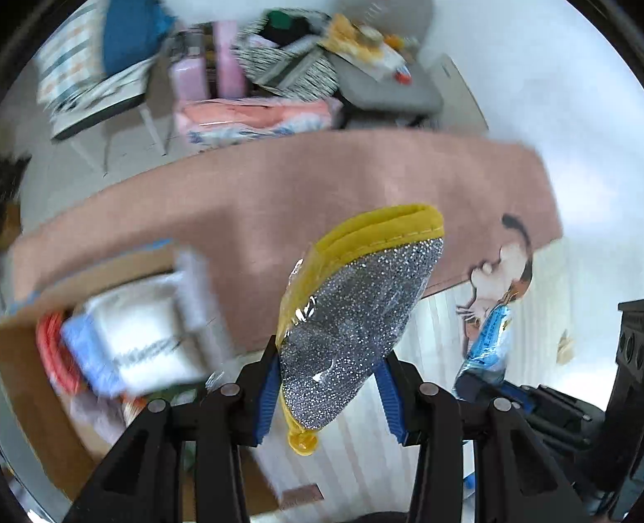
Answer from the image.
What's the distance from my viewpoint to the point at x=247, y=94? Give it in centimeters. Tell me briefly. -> The distance from the camera to the point at x=247, y=94 is 68.9 centimeters.
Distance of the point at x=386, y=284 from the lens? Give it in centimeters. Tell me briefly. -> The distance between the lens and the point at x=386, y=284 is 8.2 centimeters.
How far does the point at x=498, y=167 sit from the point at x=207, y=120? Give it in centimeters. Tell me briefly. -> The Euclidean distance from the point at x=207, y=120 to the point at x=498, y=167 measures 79.6 centimeters.
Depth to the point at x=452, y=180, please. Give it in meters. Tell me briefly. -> Measured from the camera, the point at x=452, y=180 is 0.374 meters away.
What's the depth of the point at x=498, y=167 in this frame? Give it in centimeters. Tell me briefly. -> The range from the camera to the point at x=498, y=167 is 41.7 centimeters.
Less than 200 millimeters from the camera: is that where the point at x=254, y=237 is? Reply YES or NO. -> NO
